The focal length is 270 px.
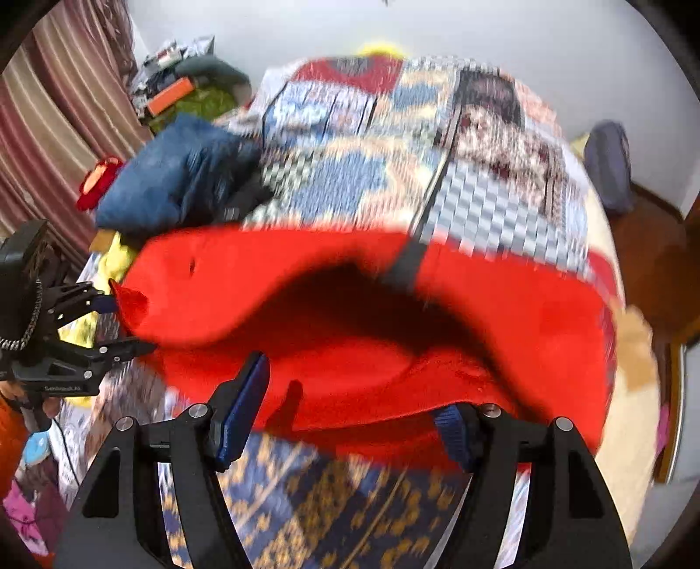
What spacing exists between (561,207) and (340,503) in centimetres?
45.7

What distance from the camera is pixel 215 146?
31.8 centimetres

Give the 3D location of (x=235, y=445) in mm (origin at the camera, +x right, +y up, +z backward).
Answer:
(-33, -48, -69)

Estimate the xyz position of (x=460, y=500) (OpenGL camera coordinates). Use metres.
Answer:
(0.082, -0.146, -0.131)

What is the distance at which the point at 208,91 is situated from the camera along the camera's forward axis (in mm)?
1159

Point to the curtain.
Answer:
(57, 110)

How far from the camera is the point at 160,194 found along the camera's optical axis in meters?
0.270

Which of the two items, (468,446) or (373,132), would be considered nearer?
(468,446)

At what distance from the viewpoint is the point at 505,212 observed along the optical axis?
0.264 meters

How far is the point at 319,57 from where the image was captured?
1.682 feet

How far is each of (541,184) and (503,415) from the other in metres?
0.413

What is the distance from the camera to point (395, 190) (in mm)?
272

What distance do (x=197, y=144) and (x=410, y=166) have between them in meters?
0.305

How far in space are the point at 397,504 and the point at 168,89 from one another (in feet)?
5.763

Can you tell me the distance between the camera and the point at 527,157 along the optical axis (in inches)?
12.53

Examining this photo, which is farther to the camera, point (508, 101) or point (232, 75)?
point (232, 75)

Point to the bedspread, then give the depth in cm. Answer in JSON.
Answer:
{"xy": [350, 175], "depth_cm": 30.0}

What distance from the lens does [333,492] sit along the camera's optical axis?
5.44 inches

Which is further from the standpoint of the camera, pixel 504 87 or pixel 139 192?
pixel 504 87
